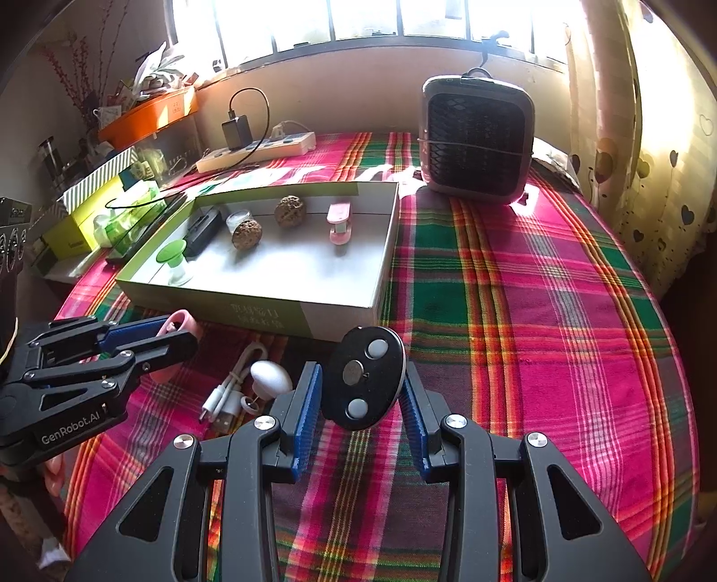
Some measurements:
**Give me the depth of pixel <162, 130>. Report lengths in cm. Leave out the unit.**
41.6

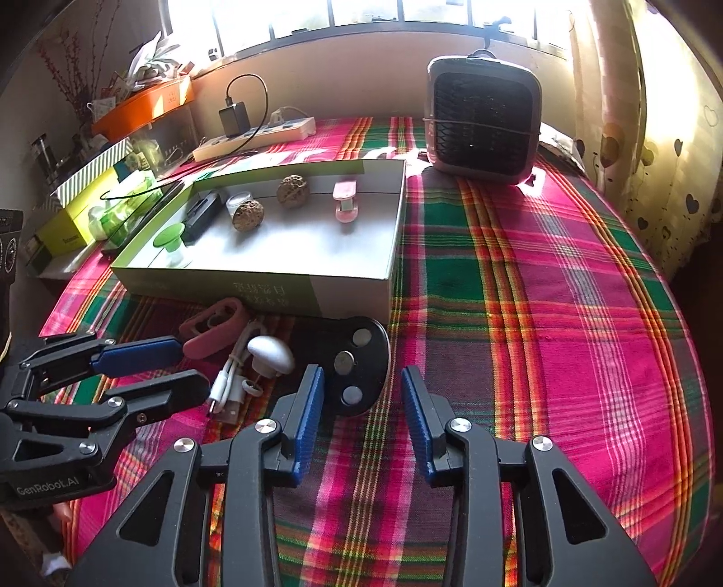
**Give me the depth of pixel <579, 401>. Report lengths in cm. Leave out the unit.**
10.6

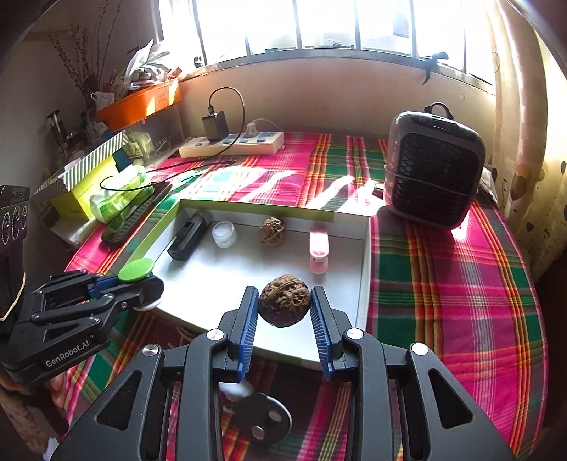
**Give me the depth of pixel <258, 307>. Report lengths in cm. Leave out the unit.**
11.4

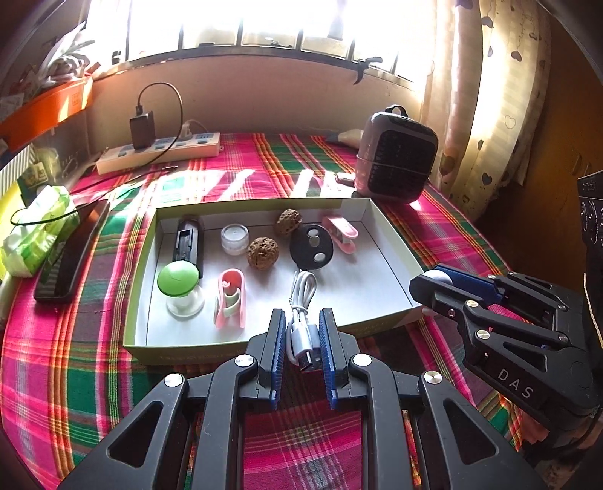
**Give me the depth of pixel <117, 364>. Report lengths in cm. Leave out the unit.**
12.2

